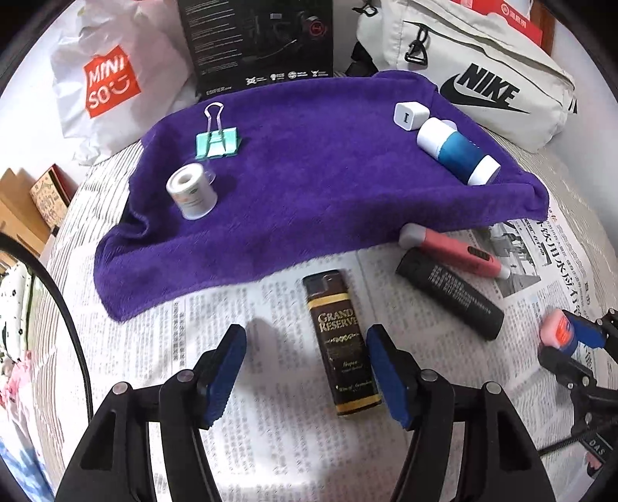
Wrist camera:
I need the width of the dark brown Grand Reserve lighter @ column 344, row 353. 22mm
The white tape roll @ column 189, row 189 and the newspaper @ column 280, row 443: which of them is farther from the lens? The white tape roll
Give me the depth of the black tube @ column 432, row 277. 123mm
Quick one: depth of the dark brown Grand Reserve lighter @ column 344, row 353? 110mm
